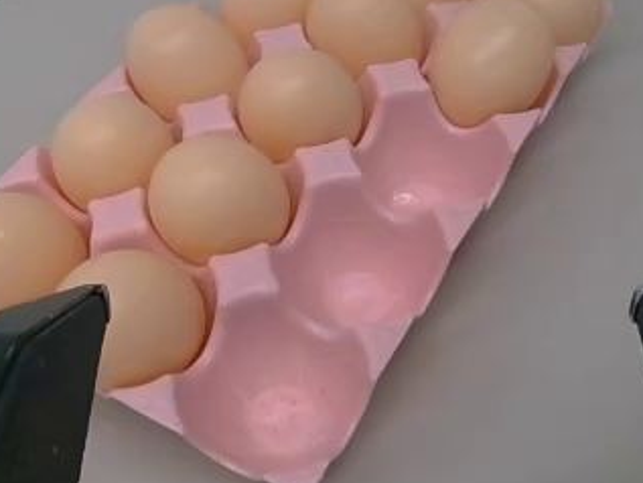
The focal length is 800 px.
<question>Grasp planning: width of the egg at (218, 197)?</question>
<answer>approximately 38 mm</answer>
